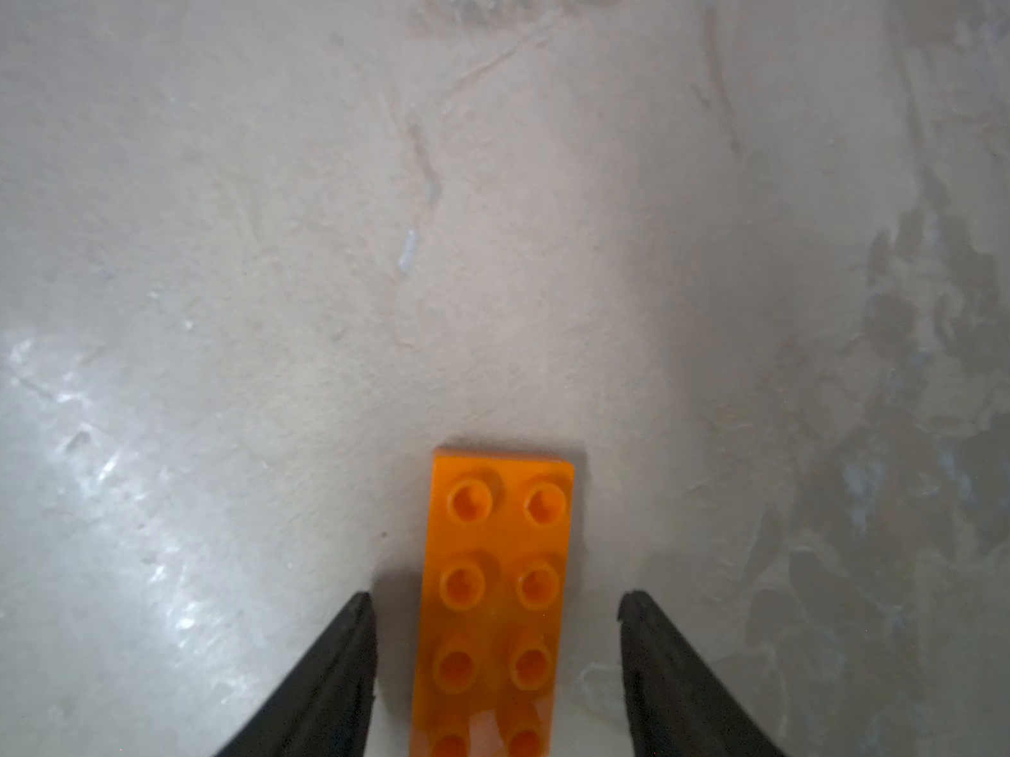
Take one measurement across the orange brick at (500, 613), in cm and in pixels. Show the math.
Real size ≈ 3.1 cm
Edge pixels: (421, 606), (561, 619)
Size in the image = √((561 - 421)² + (619 - 606)²) = 141 px
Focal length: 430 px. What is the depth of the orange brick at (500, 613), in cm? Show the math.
Distance from the camera = focal length × real size / size in the image = 430 × 3.1 / 141 = 9.5 cm
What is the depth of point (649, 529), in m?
0.114
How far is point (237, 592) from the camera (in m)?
0.095
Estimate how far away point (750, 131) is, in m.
0.116
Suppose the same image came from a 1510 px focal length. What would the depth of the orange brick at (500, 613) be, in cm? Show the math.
Distance from the camera = focal length × real size / size in the image = 1510 × 3.1 / 141 = 33.2 cm
